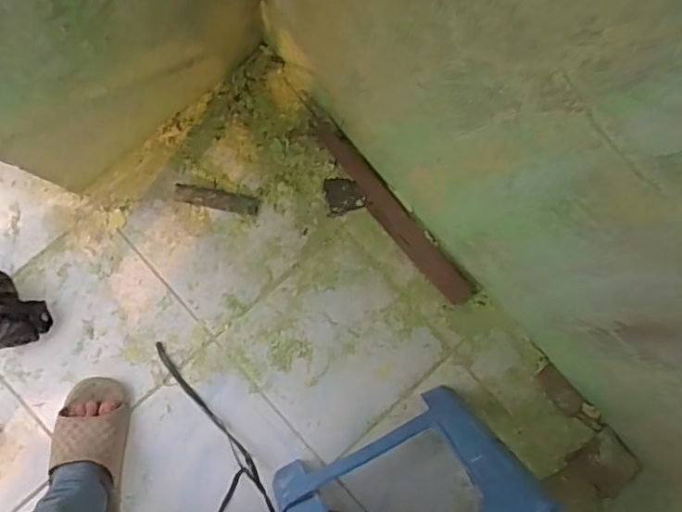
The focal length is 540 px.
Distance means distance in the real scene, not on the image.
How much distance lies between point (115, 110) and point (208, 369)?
43.8 cm

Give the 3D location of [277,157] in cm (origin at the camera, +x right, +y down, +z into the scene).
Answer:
(-11.5, -17.8, 97.7)

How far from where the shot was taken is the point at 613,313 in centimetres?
69.3

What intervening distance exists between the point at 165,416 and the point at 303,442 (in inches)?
9.32

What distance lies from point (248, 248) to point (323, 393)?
285 millimetres

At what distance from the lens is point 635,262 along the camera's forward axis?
594 millimetres

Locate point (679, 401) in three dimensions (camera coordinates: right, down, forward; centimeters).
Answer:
(45.7, 19.6, 73.0)

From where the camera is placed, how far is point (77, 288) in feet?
2.982

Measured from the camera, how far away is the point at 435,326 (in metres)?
0.969

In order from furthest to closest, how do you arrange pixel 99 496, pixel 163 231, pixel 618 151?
pixel 163 231 → pixel 99 496 → pixel 618 151

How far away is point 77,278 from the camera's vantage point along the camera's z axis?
91.1 cm

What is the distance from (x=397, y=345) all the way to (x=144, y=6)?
64.9cm

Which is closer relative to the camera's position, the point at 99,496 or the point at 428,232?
the point at 99,496

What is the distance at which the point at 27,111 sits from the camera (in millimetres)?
643

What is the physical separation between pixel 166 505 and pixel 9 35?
2.400ft

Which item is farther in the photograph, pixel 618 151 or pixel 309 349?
pixel 309 349

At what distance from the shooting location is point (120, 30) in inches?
25.55

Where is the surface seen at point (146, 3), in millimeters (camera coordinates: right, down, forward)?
(-232, -302, 646)

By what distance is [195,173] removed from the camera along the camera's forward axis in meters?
0.954

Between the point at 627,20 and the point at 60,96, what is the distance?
62.2 centimetres

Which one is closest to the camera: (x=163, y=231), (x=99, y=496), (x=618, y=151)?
(x=618, y=151)

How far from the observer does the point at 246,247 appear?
0.949 meters
